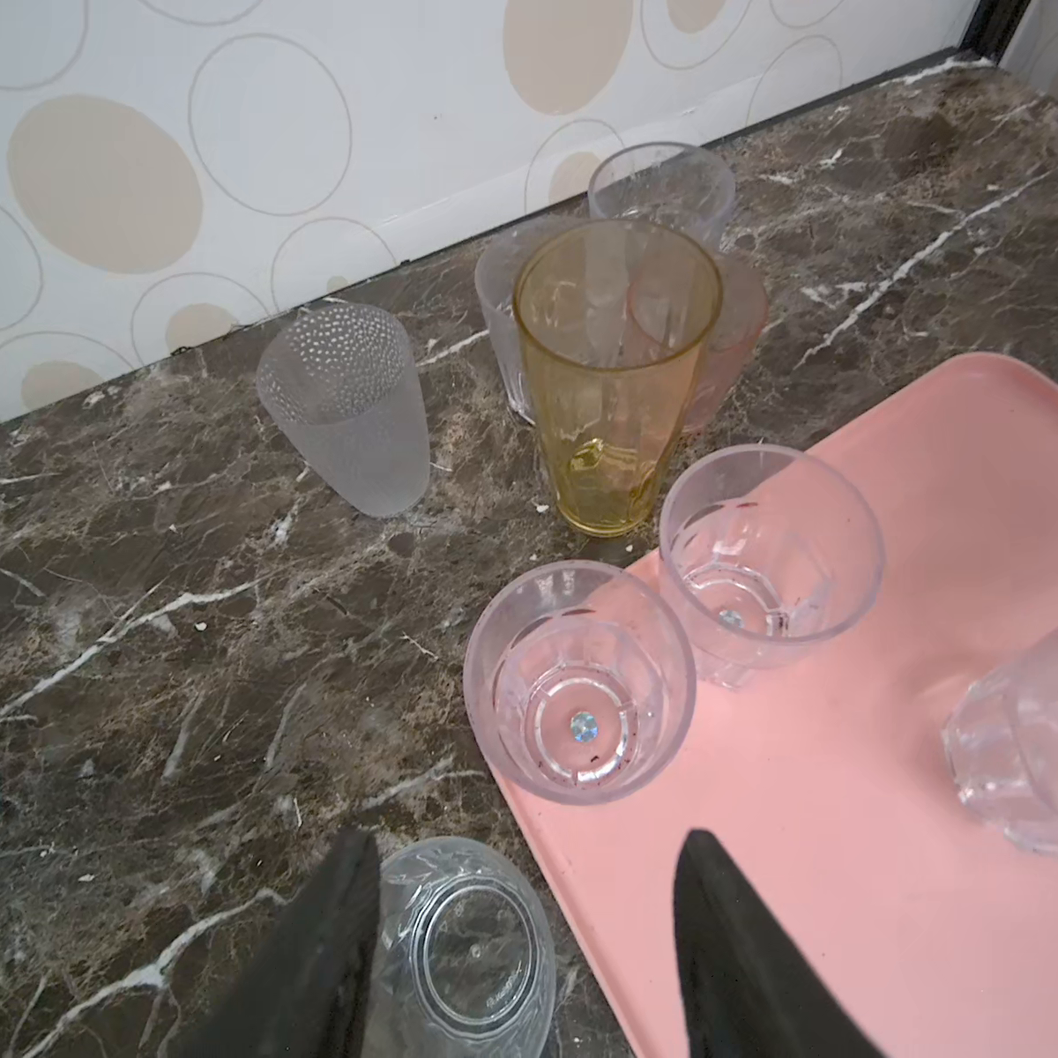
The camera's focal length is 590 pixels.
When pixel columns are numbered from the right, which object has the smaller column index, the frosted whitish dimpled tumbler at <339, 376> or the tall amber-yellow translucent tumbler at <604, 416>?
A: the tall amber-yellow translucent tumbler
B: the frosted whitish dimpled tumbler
A
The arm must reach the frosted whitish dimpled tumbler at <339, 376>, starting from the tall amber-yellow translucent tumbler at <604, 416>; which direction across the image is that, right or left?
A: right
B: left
B
